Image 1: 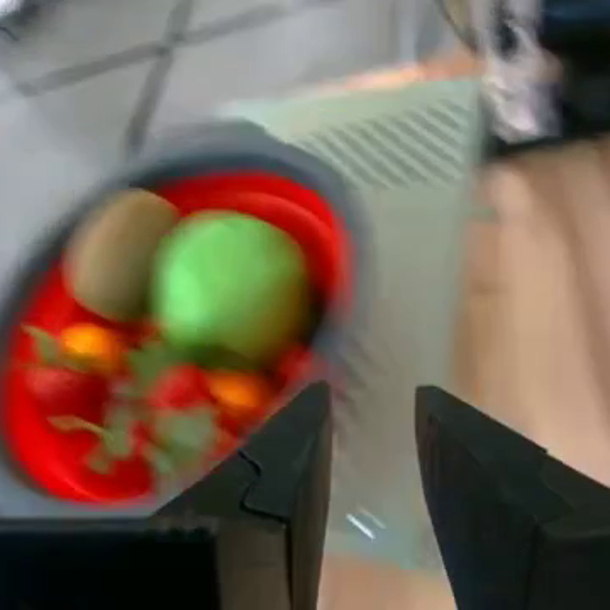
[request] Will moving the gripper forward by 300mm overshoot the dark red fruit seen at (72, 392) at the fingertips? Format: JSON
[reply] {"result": true}
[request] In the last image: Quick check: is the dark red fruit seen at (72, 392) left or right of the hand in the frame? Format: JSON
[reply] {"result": "left"}
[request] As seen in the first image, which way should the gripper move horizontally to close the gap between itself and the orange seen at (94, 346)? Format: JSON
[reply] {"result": "left"}
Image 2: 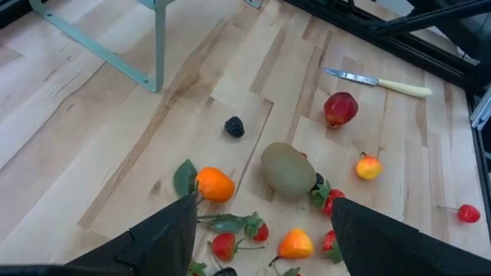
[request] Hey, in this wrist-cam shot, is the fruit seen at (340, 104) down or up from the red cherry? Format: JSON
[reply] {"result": "up"}
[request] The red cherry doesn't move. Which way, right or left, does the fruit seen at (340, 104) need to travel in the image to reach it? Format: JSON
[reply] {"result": "right"}
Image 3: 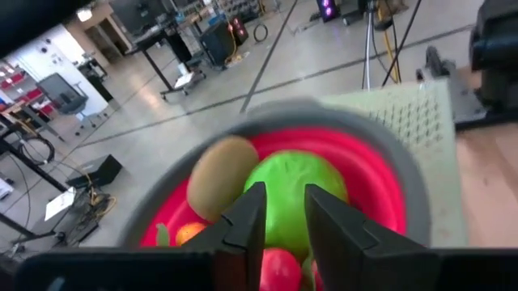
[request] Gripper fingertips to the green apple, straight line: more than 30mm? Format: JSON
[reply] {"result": true}
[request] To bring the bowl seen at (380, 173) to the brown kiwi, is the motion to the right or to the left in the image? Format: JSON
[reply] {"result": "left"}
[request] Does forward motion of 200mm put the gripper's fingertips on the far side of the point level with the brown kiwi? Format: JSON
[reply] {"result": true}
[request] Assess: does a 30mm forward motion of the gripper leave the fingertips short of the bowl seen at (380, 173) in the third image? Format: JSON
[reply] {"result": true}
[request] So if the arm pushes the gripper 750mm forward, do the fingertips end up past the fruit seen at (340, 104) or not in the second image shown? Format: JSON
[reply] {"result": true}
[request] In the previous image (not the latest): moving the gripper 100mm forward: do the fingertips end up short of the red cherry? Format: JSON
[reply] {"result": true}
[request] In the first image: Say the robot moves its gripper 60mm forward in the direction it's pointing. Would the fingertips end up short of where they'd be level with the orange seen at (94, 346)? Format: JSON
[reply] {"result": true}
